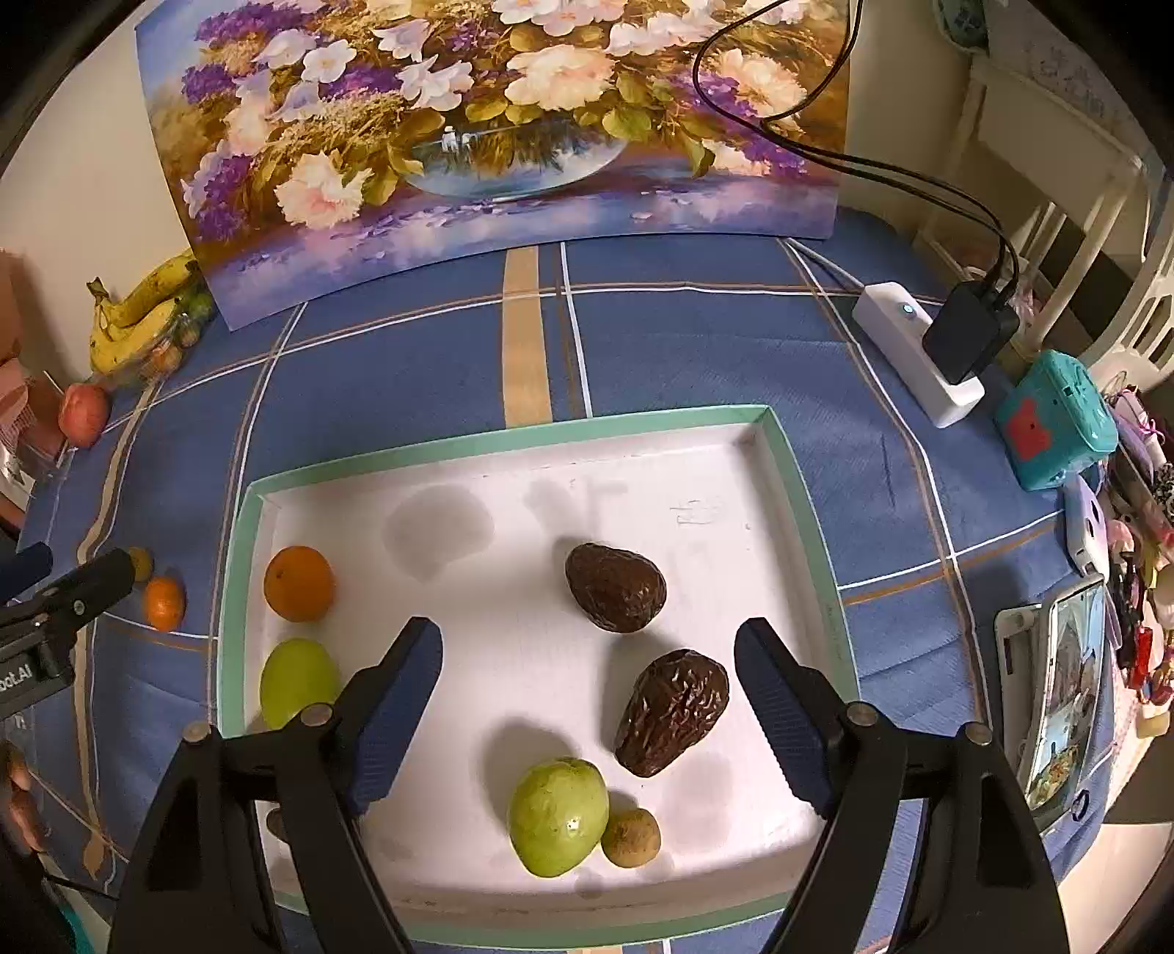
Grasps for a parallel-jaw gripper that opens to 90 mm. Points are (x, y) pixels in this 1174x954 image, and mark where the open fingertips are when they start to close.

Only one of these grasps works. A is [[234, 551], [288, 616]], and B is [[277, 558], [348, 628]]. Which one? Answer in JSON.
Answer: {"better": "B", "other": "finger_hits_object"}

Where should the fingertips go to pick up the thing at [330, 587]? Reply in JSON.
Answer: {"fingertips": [[289, 642], [330, 538]]}

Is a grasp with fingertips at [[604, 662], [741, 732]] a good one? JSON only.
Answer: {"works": true}

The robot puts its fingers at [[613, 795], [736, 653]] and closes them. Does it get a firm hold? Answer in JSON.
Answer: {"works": false, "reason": "blocked"}

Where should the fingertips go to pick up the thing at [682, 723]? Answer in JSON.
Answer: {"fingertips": [[602, 691], [729, 740]]}

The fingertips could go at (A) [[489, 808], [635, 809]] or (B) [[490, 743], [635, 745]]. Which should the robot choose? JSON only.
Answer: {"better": "A", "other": "slips"}

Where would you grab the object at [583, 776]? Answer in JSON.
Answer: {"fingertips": [[489, 808], [635, 814]]}

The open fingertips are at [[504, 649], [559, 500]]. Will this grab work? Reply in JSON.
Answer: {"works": false, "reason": "misses"}

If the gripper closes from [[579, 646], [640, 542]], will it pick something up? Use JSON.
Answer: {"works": true}

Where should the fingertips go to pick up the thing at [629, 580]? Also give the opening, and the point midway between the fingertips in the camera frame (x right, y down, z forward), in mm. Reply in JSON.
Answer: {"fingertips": [[583, 649], [635, 539]], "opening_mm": 55, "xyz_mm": [11, 39, 197]}

